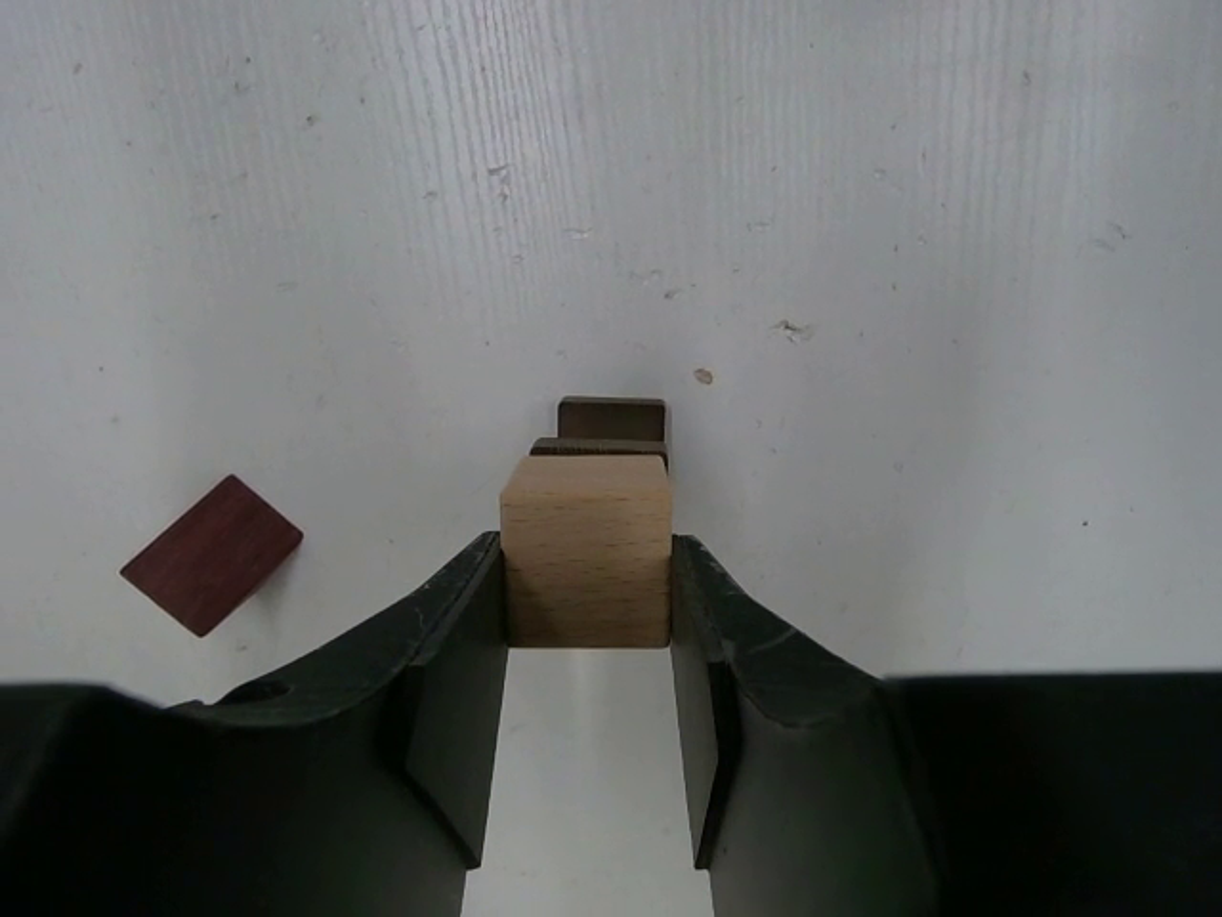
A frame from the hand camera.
Before I do anything, I need to know how wide the pale tan cube is. In centimeters, please. A rough figure will do.
3
From the pale tan cube at (587, 545), how far is the dark brown block at (611, 415) in centimeters? A rough figure will do.
8
Which is nearest the camera out of the pale tan cube and the dark brown block?
pale tan cube
